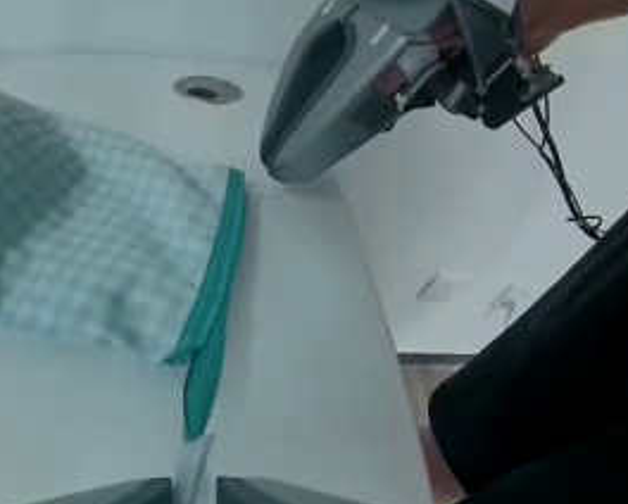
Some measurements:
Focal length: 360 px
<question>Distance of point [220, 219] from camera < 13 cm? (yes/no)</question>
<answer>No.</answer>
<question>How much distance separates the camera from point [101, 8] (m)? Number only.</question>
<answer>0.335</answer>
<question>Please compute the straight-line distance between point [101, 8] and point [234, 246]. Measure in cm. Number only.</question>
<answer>37.1</answer>
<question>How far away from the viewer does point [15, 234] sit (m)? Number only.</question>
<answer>0.144</answer>
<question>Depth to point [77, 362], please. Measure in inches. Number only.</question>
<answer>5.0</answer>
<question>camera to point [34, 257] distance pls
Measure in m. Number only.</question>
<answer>0.144</answer>
